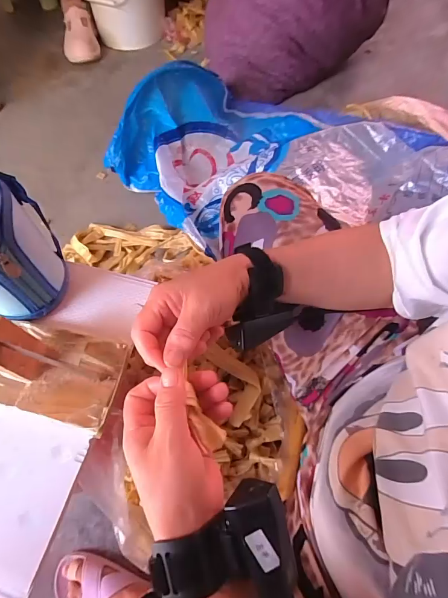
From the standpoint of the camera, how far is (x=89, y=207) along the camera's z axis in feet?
3.119

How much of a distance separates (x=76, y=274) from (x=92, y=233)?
19.91 inches

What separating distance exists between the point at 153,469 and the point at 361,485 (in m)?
0.187

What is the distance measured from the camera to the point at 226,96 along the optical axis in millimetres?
1036

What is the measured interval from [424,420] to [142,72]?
4.496 ft

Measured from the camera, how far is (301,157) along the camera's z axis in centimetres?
77.2

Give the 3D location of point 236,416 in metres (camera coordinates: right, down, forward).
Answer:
(0.013, 0.181, 0.540)

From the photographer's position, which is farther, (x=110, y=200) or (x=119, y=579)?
(x=110, y=200)

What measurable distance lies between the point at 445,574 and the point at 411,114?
0.950 m

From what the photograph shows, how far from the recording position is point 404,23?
1362 millimetres

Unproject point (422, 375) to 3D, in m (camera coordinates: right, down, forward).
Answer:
(0.159, 0.064, 0.307)

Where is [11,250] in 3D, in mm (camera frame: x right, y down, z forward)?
(-189, -42, 295)

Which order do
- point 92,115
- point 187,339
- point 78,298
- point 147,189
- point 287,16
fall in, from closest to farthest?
point 187,339 → point 78,298 → point 147,189 → point 287,16 → point 92,115

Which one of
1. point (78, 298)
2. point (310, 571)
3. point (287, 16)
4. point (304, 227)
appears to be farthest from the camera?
point (287, 16)

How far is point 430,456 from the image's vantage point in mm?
274

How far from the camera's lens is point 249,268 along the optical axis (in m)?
0.335

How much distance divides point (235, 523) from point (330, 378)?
0.844 ft

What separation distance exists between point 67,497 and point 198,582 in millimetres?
151

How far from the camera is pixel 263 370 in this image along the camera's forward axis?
0.571m

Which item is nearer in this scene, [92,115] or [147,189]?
[147,189]

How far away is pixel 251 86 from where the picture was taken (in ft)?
3.635

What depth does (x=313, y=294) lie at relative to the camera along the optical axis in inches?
15.00
